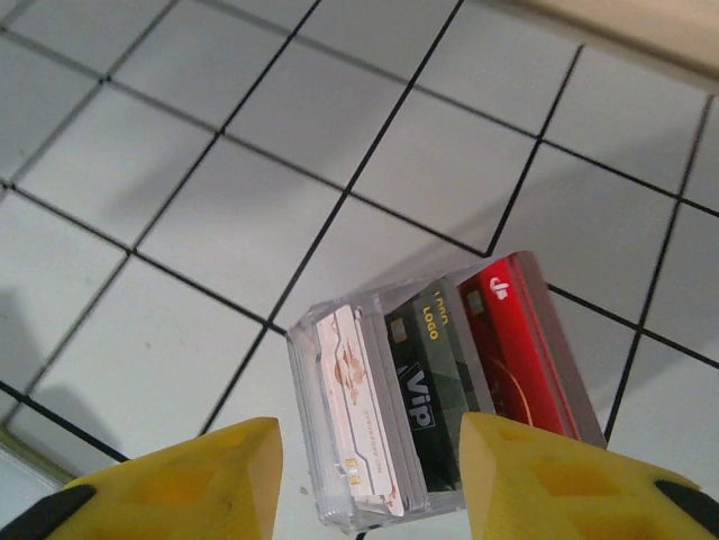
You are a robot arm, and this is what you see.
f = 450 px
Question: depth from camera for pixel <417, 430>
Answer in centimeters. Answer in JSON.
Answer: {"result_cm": 20.9}

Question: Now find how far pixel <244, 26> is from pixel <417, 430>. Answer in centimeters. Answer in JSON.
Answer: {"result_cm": 31.6}

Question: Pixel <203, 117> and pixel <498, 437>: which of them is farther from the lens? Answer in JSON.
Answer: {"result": "pixel <203, 117>"}

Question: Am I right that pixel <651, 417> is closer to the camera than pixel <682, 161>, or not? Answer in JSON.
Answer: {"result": true}

